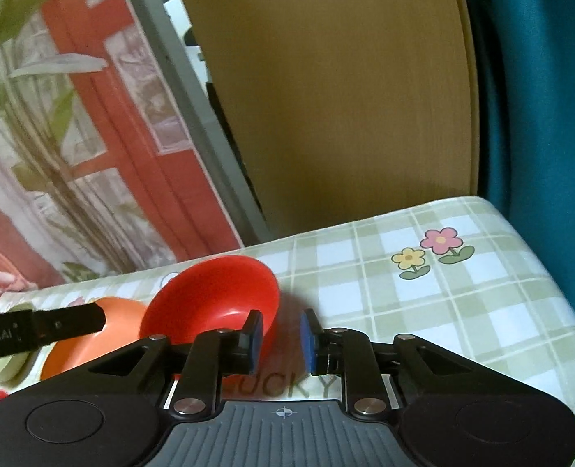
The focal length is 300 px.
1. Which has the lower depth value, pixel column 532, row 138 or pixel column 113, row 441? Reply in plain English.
That's pixel column 113, row 441.
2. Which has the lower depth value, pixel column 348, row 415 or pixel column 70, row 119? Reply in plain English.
That's pixel column 348, row 415.
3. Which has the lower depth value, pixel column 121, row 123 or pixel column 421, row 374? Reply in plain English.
That's pixel column 421, row 374.
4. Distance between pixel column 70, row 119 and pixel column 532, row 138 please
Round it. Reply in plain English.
They're about 48 centimeters apart.
